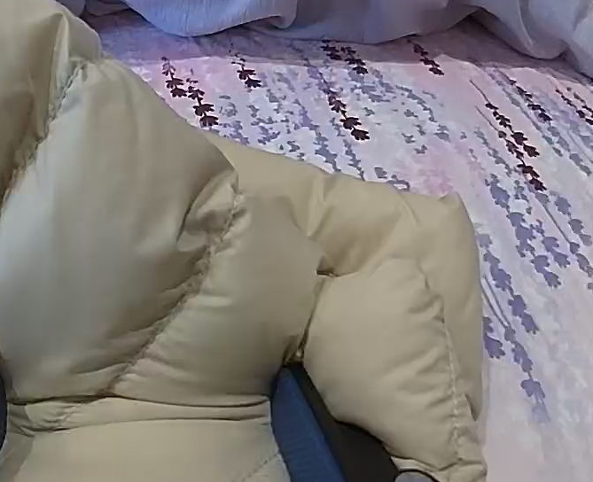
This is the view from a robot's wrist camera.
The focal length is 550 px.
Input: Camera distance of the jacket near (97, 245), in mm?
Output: 92 millimetres
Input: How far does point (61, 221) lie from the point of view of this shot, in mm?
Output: 91 millimetres
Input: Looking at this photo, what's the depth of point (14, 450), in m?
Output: 0.094 metres
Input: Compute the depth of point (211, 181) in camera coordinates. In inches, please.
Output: 4.2 inches
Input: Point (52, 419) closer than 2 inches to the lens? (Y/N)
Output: N
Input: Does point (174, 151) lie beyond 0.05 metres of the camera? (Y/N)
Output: Y
